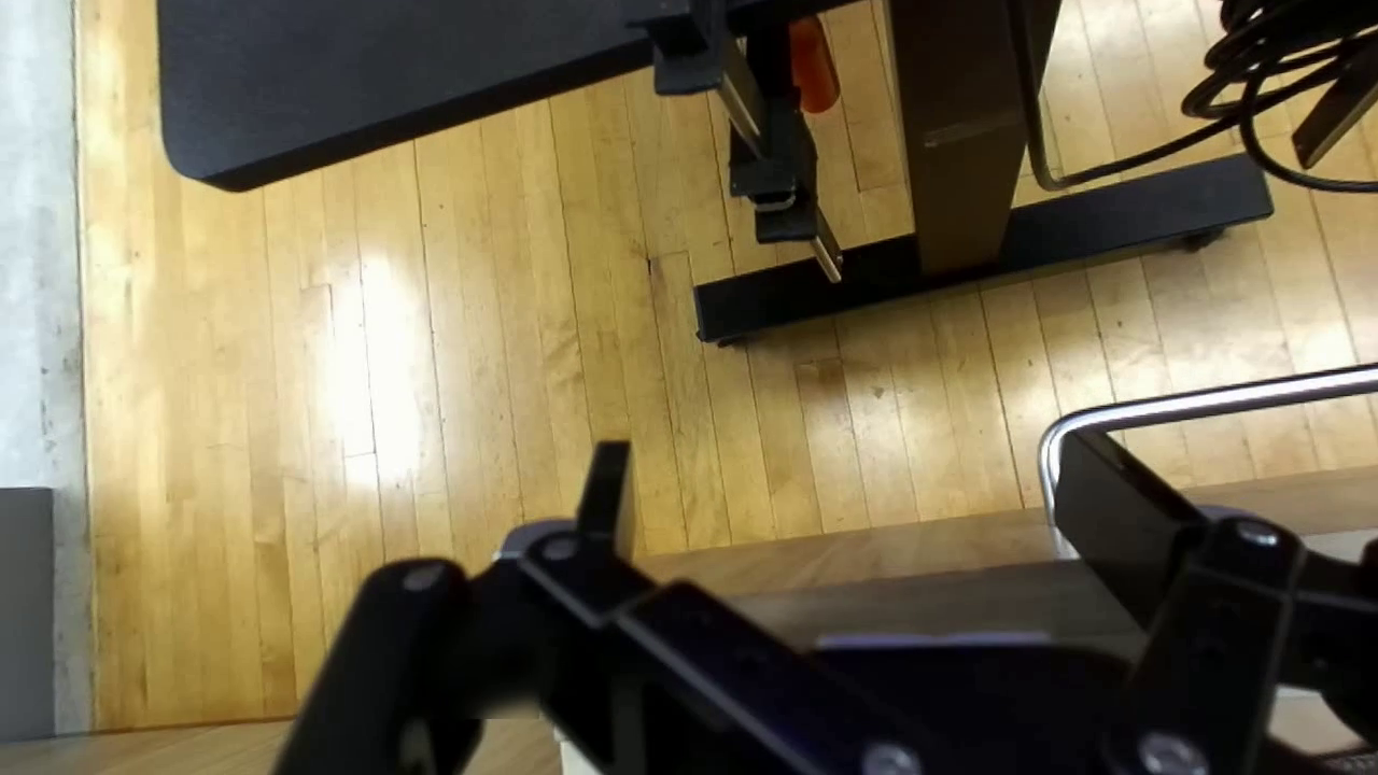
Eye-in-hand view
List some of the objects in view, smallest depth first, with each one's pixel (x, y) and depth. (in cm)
1. black desk: [255, 93], 26.1 cm
2. gray box: [26, 513], 130.6 cm

